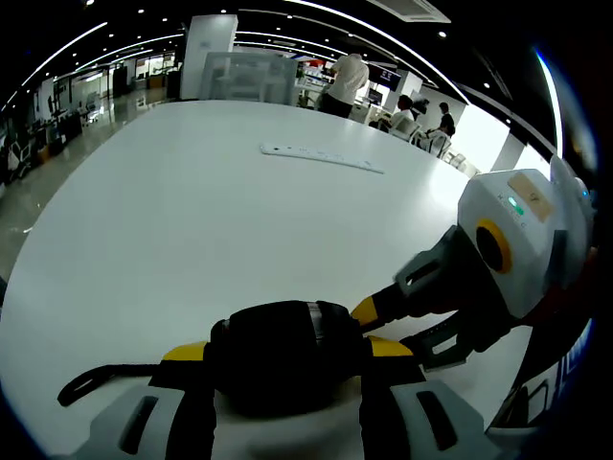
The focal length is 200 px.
Which is the more faraway one, the black tape measure seen at (279, 331) or the white table seen at (192, 220)?
=> white table
What distance is there between the black tape measure seen at (279, 331) and the white table seen at (192, 220)? (Unit: inches) Digits only.
=> 7.1
Tell me by how much the surface at (203, 203) is farther from the camera than the surface at (385, 332). (Unit: inches) Digits only.
=> 2.3
Tell me by how much the surface at (232, 115) is farther from the camera than the surface at (375, 255). (Unit: inches) Digits only.
=> 10.2
Which one is closer up, the surface at (235, 97) or the surface at (206, 166)?
=> surface at (206, 166)
What distance separates the surface at (247, 81) from the camera? (Unit: inches) Digits only.
=> 29.1
How far from the surface at (385, 332) is the surface at (203, 203)? (Unit: inches) Digits only.
=> 9.8
